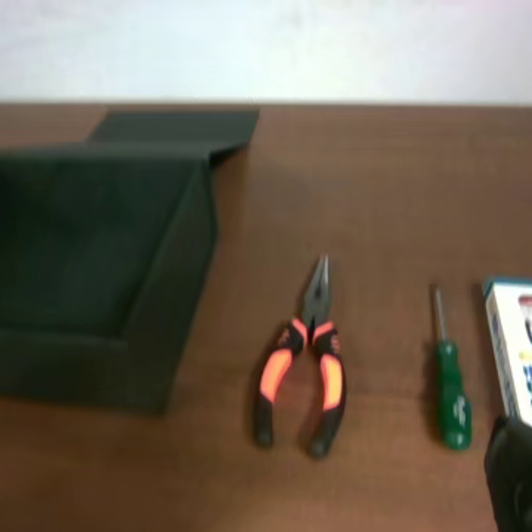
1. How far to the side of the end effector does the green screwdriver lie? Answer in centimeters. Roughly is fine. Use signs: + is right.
12
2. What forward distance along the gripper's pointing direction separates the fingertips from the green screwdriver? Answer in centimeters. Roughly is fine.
15
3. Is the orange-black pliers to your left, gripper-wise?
no
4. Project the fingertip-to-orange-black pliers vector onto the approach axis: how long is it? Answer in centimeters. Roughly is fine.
22
